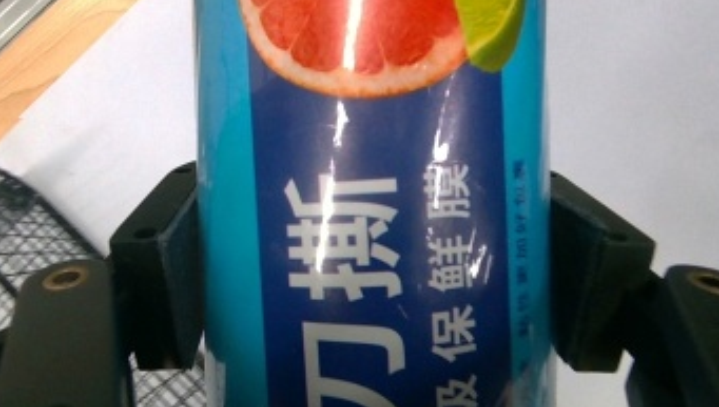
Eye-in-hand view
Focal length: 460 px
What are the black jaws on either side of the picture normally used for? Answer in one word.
Gripping
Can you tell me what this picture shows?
A blue package with Chinese writing and citrus fruit pictures sits between two black gripper fingers, with a white surface and some black mesh behind it.
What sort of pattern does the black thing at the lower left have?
It has a criss-cross mesh pattern.
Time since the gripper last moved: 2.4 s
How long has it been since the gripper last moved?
It has been 2.4 seconds since the gripper last moved.
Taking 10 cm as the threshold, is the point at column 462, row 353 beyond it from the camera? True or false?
False
